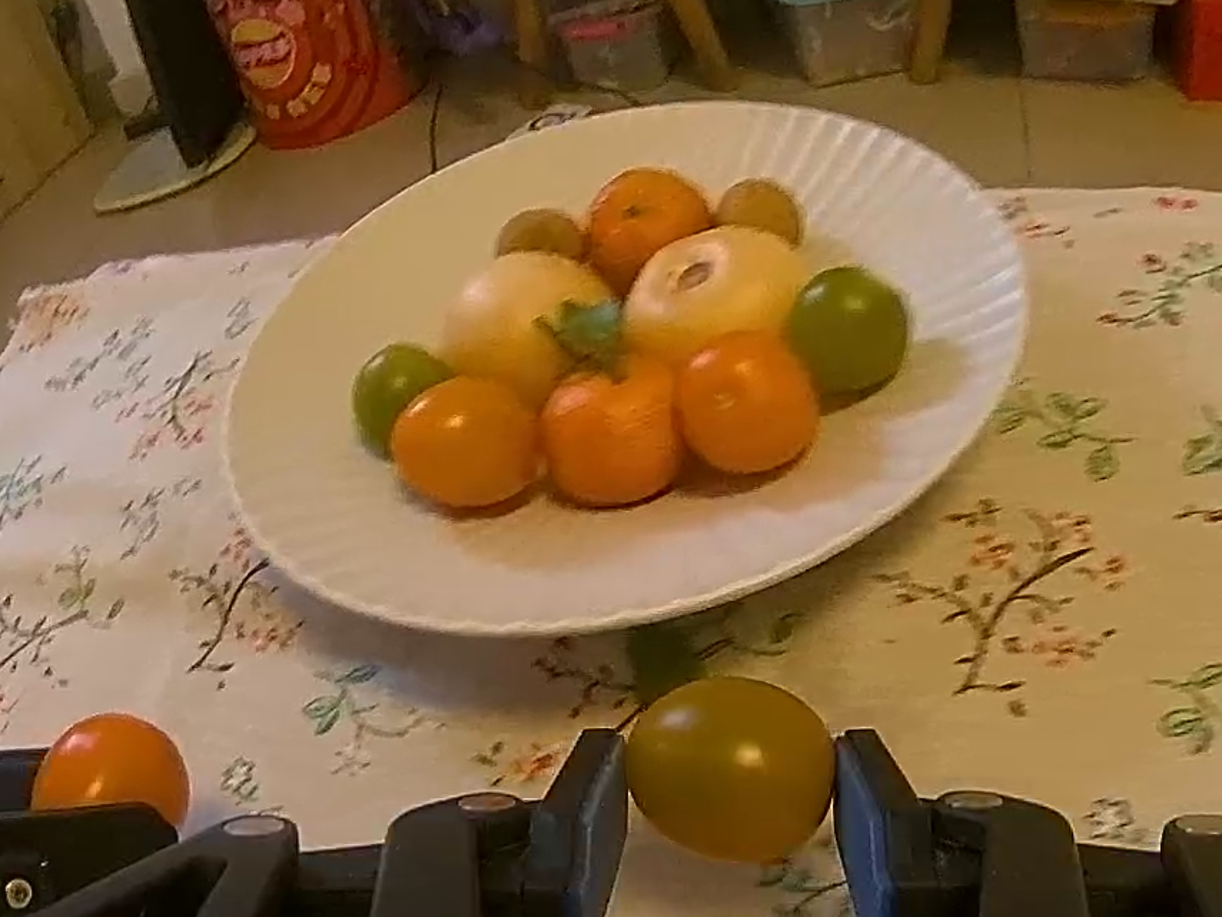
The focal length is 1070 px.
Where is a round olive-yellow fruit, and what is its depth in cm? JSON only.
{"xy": [729, 766], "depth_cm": 13.8}
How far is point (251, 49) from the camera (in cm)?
115.1
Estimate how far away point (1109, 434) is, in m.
0.26
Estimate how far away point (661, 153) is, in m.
0.33
